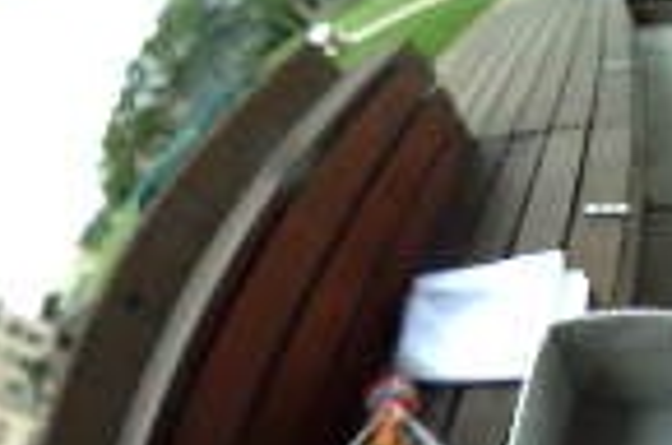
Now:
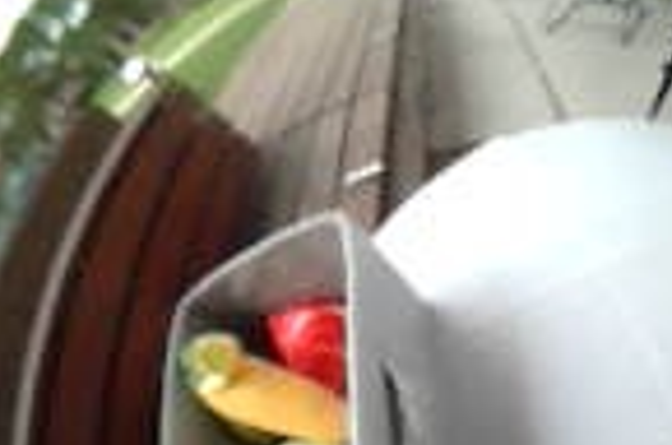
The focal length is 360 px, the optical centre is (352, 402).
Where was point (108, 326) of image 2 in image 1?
[299, 278]
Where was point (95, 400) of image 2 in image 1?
[263, 353]
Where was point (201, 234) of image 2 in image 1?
[411, 210]
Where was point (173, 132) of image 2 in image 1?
[404, 93]
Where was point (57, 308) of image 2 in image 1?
[251, 239]
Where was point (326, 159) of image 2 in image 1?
[557, 180]
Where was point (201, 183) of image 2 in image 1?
[421, 157]
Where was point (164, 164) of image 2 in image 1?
[390, 125]
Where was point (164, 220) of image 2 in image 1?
[380, 183]
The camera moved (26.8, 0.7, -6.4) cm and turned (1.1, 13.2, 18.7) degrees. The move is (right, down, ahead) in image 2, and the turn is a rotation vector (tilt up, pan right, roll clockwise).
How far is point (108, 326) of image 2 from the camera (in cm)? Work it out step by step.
Match in image 1: (299, 278)
Lens distortion: too large to triangulate
Depth by eye ≈ 86.6 cm
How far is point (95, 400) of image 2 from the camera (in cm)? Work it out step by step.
Match in image 1: (263, 353)
Lens distortion: too large to triangulate
Depth by eye ≈ 81.9 cm
